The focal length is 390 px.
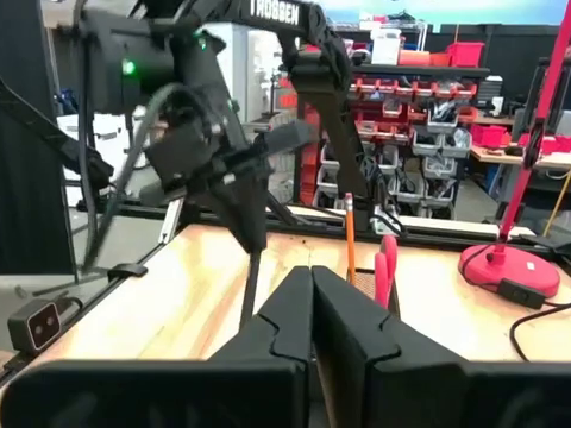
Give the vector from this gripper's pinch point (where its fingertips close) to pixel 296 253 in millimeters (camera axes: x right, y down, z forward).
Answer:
(13, 54, 592)

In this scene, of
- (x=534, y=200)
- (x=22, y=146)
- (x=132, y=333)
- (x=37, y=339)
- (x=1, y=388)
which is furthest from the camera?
(x=534, y=200)

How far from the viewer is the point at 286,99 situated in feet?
8.852

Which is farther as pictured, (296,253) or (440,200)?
(440,200)

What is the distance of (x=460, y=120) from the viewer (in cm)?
210.6

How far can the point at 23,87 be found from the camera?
1.722 metres

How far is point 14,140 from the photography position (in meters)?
1.790

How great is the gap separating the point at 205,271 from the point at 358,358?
585 millimetres

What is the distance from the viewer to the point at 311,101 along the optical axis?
0.574m

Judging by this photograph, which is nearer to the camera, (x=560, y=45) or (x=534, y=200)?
(x=560, y=45)

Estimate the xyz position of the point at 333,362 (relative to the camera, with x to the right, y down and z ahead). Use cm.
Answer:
(1.0, 3.0, 7.7)

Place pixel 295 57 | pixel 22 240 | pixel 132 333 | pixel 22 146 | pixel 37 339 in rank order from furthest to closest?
pixel 22 240 → pixel 22 146 → pixel 295 57 → pixel 132 333 → pixel 37 339

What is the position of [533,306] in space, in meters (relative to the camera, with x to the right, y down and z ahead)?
(0.359, 0.134, 0.564)

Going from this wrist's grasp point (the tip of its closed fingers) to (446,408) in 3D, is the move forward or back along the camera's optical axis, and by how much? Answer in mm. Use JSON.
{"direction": "back", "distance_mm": 73}

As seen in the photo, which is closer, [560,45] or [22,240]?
[560,45]

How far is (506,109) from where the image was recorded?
368.1 cm

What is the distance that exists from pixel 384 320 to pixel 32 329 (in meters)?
0.469

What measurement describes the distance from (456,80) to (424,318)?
1.879 m

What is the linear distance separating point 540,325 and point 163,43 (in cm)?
57.7

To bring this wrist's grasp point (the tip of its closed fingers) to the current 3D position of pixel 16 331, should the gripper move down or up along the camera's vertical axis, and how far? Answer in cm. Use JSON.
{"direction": "down", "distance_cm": 11.1}

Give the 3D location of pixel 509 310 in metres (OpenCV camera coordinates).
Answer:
(0.322, 0.140, 0.559)

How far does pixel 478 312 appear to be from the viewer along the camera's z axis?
553 mm

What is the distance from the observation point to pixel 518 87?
3.828 m

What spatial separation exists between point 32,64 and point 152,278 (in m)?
1.653

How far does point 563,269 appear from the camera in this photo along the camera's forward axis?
2.248 ft

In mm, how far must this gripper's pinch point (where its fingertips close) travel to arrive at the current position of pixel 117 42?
269

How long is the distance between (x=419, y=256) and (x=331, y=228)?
17.5cm
